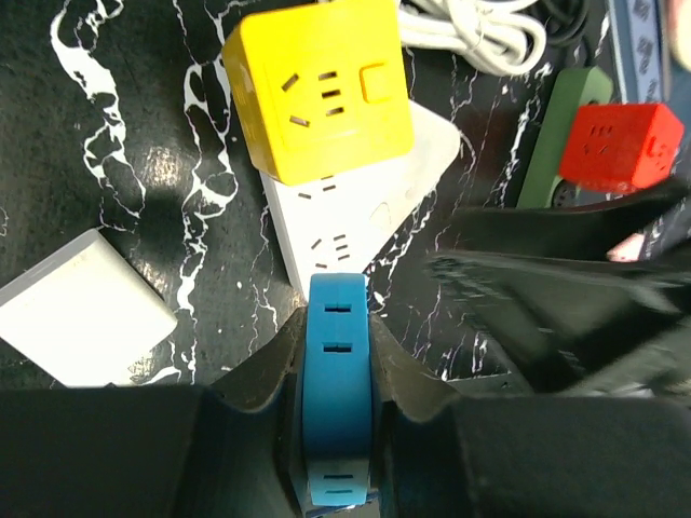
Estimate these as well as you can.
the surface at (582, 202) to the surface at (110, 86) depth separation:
0.253 meters
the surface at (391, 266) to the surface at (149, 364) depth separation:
0.083 meters
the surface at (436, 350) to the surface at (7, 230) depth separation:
0.188 meters
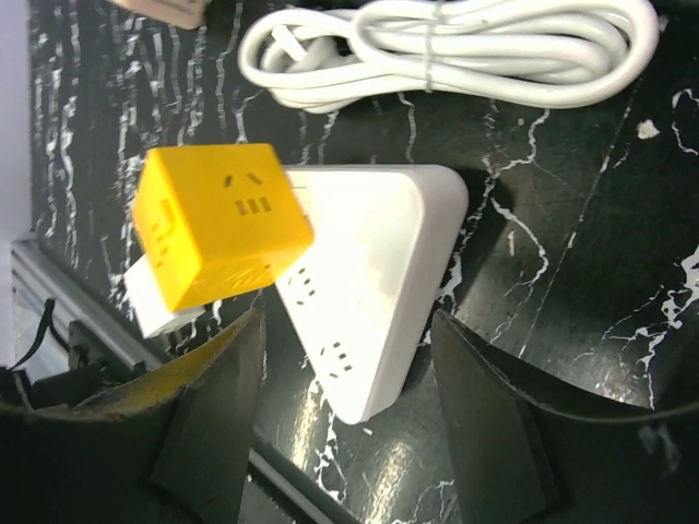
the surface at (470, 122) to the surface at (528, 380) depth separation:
0.108 meters
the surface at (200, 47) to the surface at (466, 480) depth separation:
0.196 meters
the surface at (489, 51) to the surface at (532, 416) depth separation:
0.090 meters
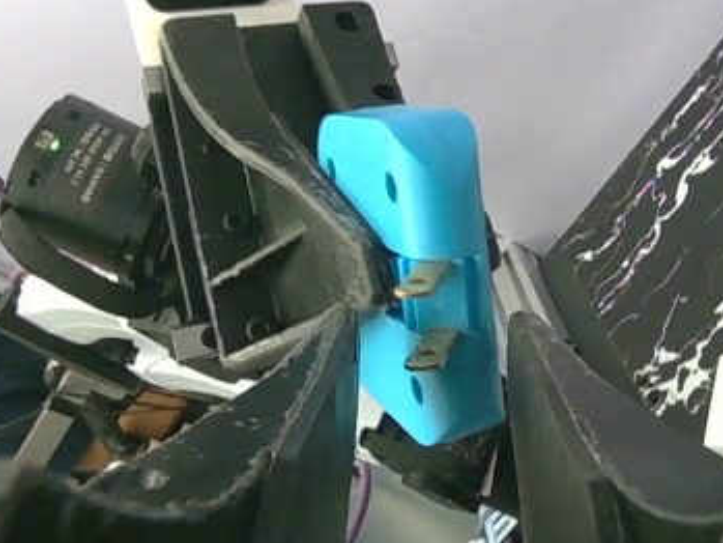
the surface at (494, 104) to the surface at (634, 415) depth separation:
0.658 meters
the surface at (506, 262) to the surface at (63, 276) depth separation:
0.501 meters
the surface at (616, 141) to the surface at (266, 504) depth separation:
0.681 meters
